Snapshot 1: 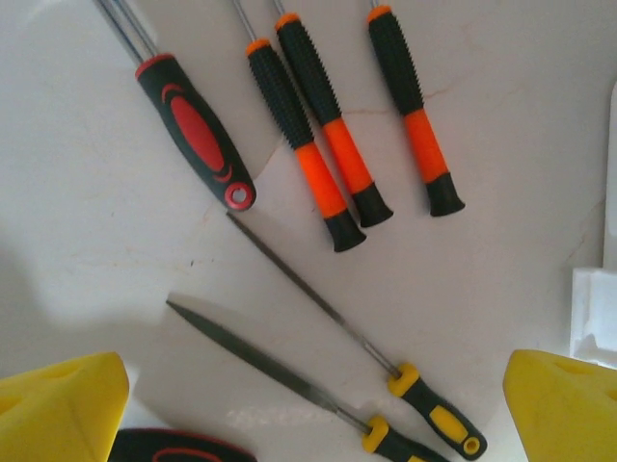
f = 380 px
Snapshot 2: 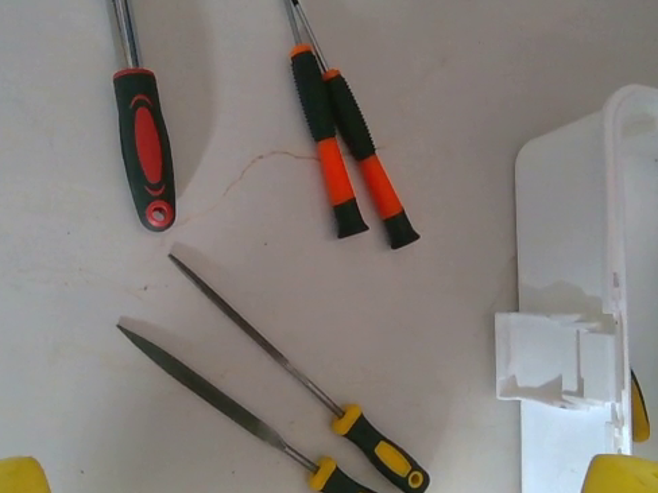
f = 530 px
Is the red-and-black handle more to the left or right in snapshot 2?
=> Left
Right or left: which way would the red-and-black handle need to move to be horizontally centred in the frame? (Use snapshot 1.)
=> Right
